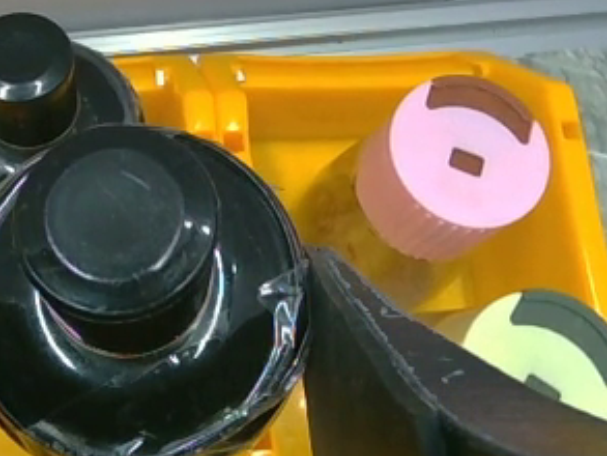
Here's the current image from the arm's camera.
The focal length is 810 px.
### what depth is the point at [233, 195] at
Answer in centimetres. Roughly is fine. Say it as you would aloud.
Thirteen centimetres

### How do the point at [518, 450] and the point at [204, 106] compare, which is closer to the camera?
The point at [518, 450]

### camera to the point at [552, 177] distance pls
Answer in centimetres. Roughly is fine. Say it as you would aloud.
Twenty-eight centimetres

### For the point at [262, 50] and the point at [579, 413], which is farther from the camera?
The point at [262, 50]

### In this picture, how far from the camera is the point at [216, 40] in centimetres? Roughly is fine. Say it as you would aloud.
Thirty-eight centimetres

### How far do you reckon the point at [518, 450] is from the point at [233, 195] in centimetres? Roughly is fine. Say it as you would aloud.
Eight centimetres

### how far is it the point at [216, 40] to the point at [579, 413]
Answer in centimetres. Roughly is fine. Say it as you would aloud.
Thirty-two centimetres

